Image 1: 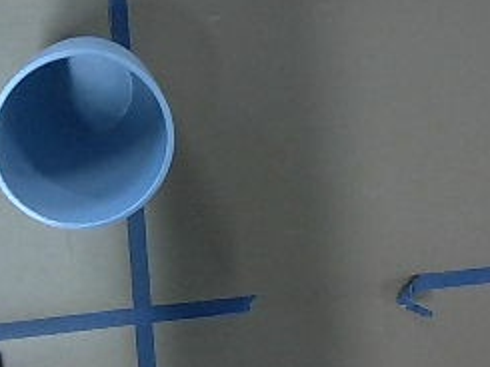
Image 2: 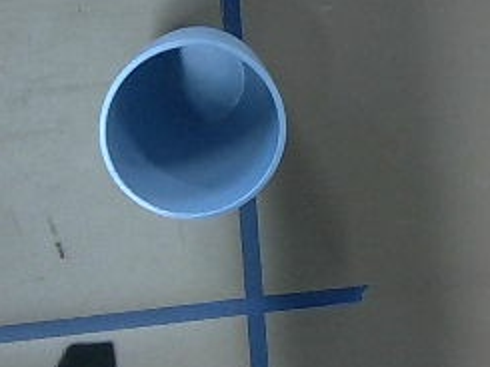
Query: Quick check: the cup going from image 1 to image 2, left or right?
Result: right
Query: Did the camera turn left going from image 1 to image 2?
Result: yes
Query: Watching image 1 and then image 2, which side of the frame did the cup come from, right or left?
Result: left
